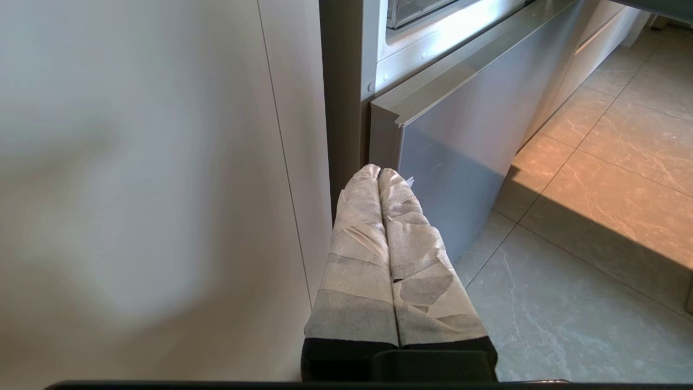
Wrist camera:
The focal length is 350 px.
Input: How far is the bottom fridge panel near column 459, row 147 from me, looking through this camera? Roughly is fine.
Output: about 57 cm
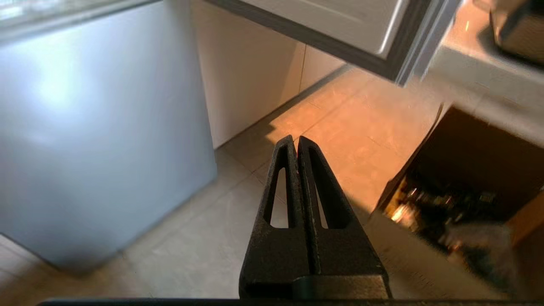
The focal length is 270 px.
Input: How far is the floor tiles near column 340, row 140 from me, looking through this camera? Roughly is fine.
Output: about 137 cm
